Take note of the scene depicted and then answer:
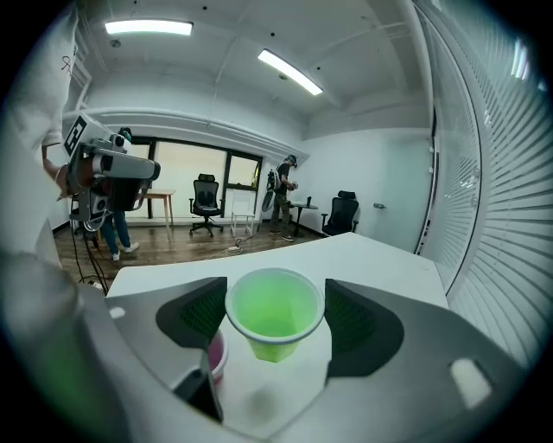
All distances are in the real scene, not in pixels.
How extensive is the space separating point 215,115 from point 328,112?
289.1 cm

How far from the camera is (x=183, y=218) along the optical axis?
9.034 ft

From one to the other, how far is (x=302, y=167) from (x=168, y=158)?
3540 mm

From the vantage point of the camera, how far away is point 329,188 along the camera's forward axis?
303.6 centimetres

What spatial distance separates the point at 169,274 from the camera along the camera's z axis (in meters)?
0.275

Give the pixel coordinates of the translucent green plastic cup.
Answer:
(273, 312)

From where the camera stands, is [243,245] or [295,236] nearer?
[243,245]

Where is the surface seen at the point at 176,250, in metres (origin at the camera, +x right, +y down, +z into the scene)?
(-1.505, 0.486, 1.675)

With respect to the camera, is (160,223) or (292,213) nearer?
(160,223)

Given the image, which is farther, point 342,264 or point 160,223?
point 160,223

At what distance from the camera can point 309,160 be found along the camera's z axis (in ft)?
11.551

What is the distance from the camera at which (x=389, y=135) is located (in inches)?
71.93

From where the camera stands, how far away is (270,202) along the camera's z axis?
104.05 inches

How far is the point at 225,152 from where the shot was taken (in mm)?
3044

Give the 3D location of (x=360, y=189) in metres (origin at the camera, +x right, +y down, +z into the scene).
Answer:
(1.729, -0.600, 2.416)

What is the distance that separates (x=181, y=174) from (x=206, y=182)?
28.28 inches

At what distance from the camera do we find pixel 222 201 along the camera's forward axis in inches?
104.21

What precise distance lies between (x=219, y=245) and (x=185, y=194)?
172.1 centimetres
